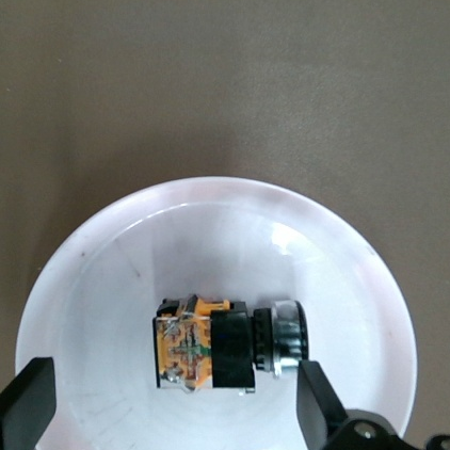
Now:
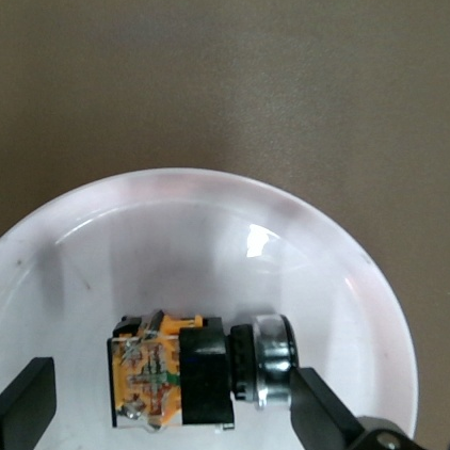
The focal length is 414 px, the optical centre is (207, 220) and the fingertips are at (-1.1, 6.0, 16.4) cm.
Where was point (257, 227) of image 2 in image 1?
[279, 225]
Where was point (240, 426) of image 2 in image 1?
[260, 390]
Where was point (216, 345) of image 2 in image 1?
[240, 325]
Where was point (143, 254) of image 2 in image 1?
[182, 247]
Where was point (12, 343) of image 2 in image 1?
[78, 319]
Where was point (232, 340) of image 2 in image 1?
[254, 321]
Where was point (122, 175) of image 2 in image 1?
[165, 183]
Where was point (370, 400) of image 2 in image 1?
[377, 373]
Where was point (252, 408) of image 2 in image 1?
[269, 377]
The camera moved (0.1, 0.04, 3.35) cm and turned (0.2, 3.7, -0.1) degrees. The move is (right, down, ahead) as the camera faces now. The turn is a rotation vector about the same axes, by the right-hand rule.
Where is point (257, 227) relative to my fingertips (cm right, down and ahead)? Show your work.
In image 1: (279, 225)
Lens distortion: small
With the camera's turn undone = (279, 225) rotated by (-0.2, -3.7, 0.1) degrees = (252, 226)
Shift in x = 252 - 257 = -5 px, too small to triangulate
Depth: about 16.3 cm
Right of the camera = (x - centre x) * depth / focal length = (257 - 207) * 16.3 / 414 = 2.0 cm
Down from the camera = (y - centre y) * depth / focal length = (227 - 220) * 16.3 / 414 = 0.3 cm
Offset = (right, down, depth) - fingertips = (2.0, 0.3, 16.3) - (-1.1, 6.0, 16.4) = (3.1, -5.7, -0.1) cm
Would the fingertips close on that exact spot? no
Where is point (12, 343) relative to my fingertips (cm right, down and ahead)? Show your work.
In image 1: (78, 319)
Lens distortion: small
With the camera's turn undone = (78, 319) rotated by (-0.2, -3.7, 0.1) degrees = (48, 323)
Shift in x = 48 - 12 = 36 px
Pixels from centre = 48 - 207 = -159 px
Depth = (focal length * move right - pixels from centre * move ahead) / shift = (414 * 0.1 - (-159) * 3.35) / 36 = (41.4 - (-532.65)) / 36 = 574.05 / 36 = 15.9 cm
Right of the camera = (x - centre x) * depth / focal length = (12 - 207) * 15.9 / 414 = -7.5 cm
Down from the camera = (y - centre y) * depth / focal length = (343 - 220) * 15.9 / 414 = 4.7 cm
Offset = (right, down, depth) - fingertips = (-7.5, 4.7, 15.9) - (-1.1, 6.0, 16.4) = (-6.4, -1.3, -0.5) cm
Would the fingertips close on that exact spot? no
